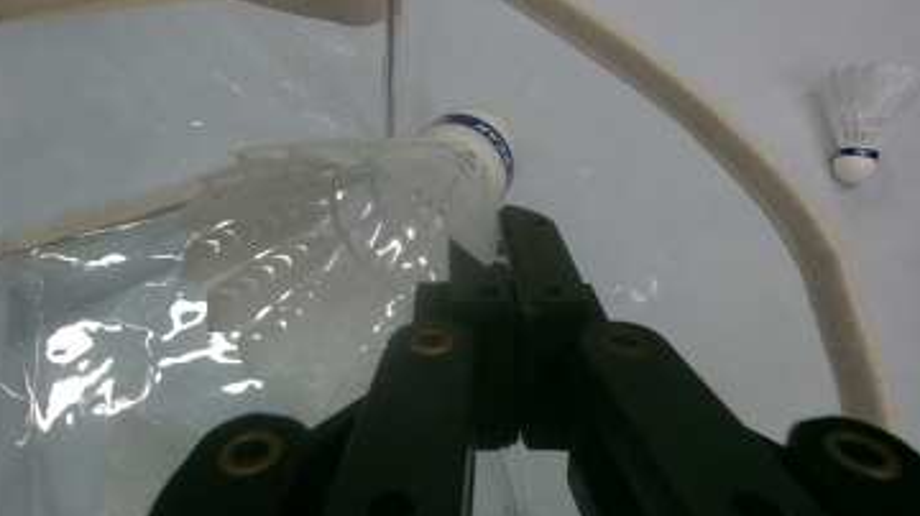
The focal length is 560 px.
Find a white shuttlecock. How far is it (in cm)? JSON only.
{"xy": [865, 93], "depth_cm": 38.8}
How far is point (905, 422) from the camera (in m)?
0.360
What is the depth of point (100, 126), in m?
0.297
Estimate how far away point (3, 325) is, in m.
0.260
